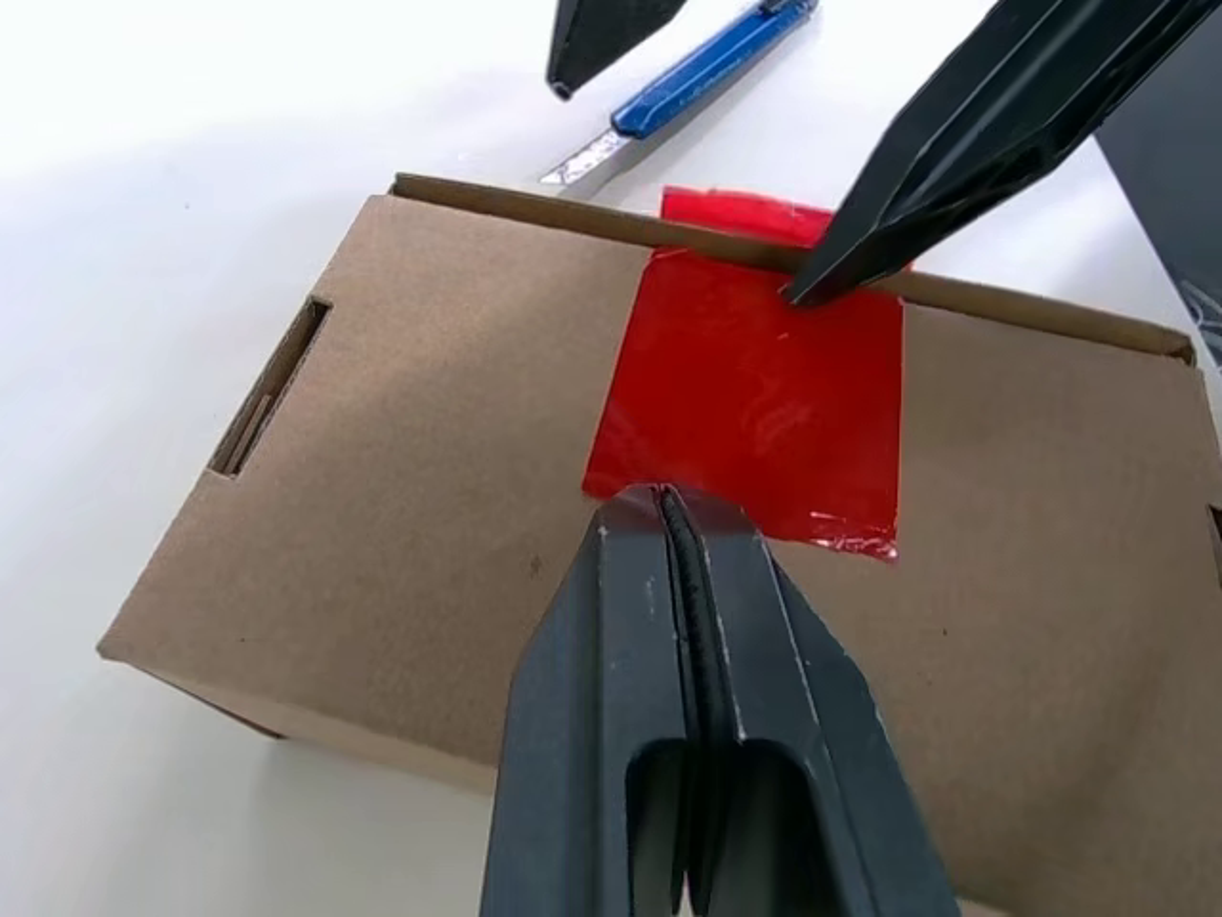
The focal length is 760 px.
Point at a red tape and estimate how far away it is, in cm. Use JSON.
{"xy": [762, 400], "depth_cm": 11.5}
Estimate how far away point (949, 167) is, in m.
0.104
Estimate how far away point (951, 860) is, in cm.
8.3
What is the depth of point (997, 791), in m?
0.087
